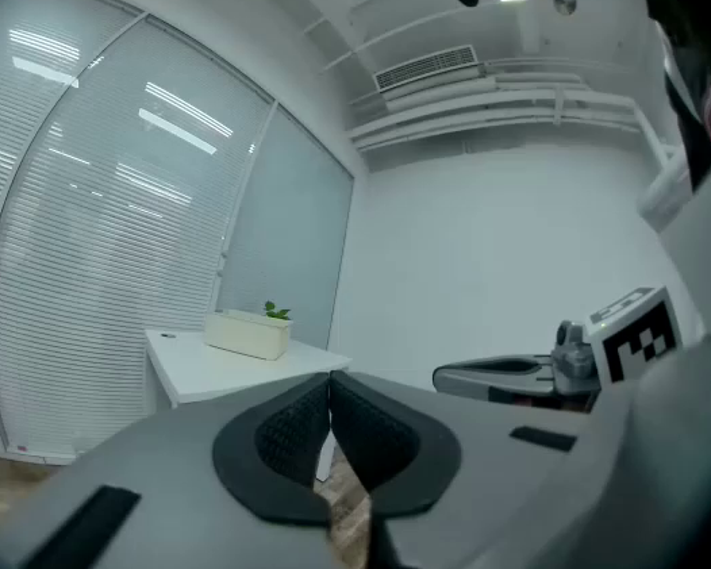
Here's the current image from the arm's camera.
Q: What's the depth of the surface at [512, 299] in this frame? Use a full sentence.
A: The z-distance from the camera to the surface at [512, 299] is 140.6 cm.
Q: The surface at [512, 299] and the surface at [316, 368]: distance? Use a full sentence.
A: The surface at [512, 299] and the surface at [316, 368] are 153.0 cm apart.
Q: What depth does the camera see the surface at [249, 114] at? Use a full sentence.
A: The surface at [249, 114] is at a depth of 95.3 cm.
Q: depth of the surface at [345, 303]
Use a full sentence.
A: Relative to the camera, the surface at [345, 303] sits at a depth of 191.7 cm.
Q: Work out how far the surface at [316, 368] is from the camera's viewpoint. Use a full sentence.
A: Looking through the camera, the surface at [316, 368] is about 76.8 cm away.
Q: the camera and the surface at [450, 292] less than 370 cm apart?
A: yes
